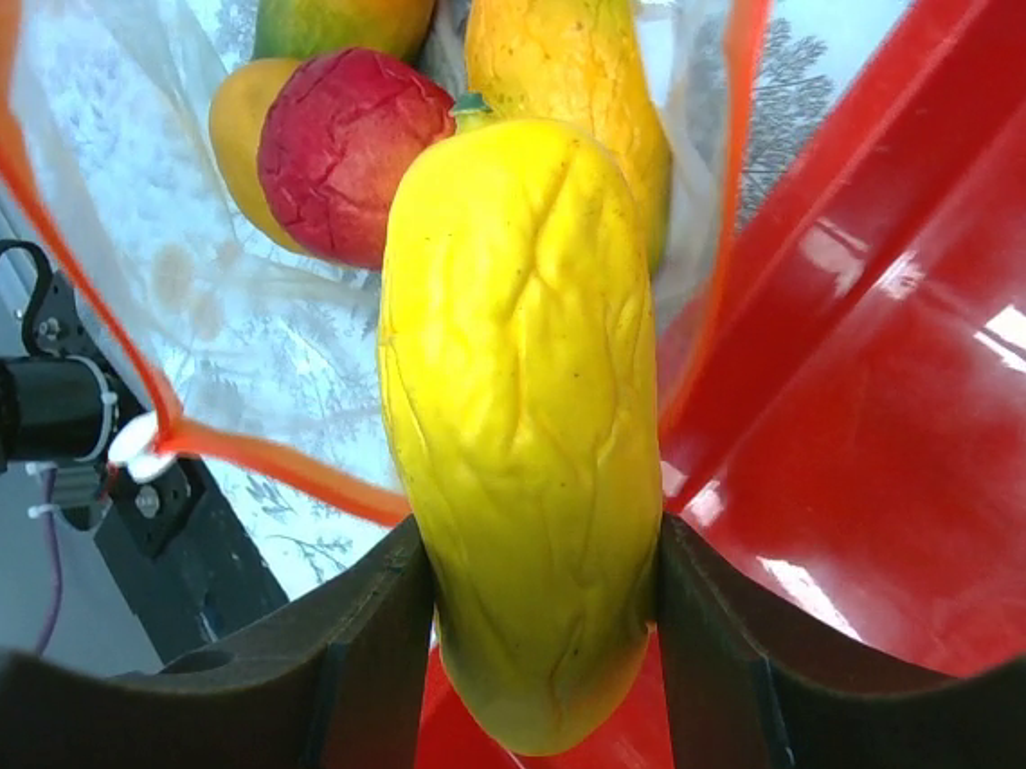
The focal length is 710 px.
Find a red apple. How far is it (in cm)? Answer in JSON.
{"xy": [351, 117], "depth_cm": 20.0}
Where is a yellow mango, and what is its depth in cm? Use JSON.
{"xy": [521, 413], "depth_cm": 10.5}
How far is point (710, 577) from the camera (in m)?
0.11
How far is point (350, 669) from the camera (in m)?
0.08
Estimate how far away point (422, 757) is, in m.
0.26
